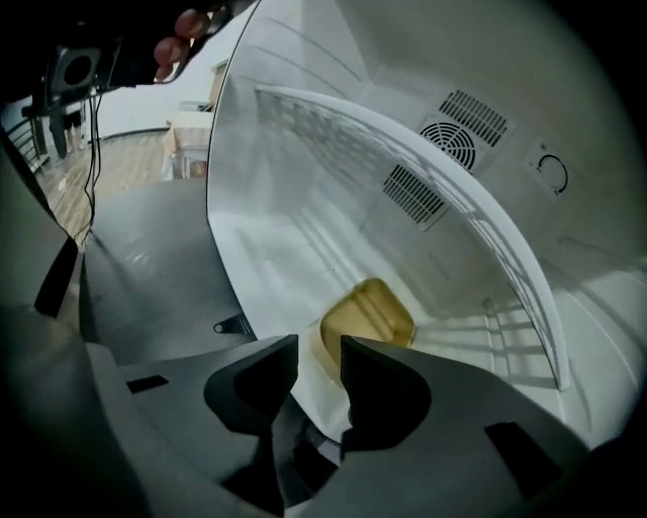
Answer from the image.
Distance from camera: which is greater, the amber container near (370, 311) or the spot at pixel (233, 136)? The amber container near (370, 311).
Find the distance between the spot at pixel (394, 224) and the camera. Approx. 22.3 cm.
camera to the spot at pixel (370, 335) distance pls Approx. 22.8 cm.
